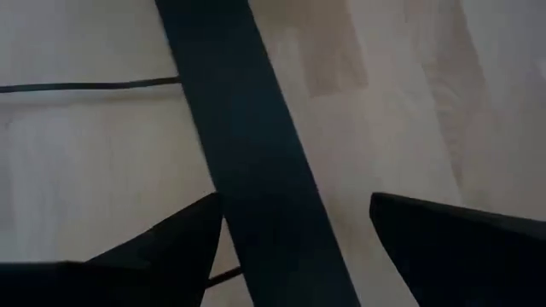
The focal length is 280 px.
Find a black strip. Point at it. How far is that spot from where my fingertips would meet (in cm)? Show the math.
Where the fingertips would meet: at (300, 204), depth ≈ 11.0 cm
Black strip: at (294, 269), depth ≈ 18.4 cm
Ahead = object depth - fingertip depth = 18.4 - 11.0 = 7.4 cm
Right of the fingertips ≈ 0.3 cm
Down from the fingertips ≈ 5.7 cm
Distance = √(ahead² + right² + down²) = √(7.4² + 0.3² + 5.7²) = 9.3 cm
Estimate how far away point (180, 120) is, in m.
0.196
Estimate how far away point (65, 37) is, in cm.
20.2
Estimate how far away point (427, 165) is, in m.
0.194
